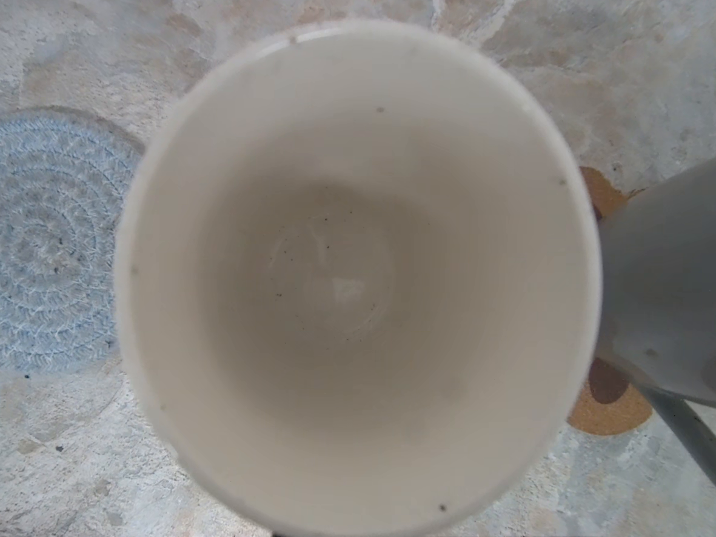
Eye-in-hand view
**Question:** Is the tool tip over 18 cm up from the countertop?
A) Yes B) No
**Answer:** B) No

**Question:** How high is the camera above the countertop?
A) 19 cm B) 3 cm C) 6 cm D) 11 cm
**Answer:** A) 19 cm

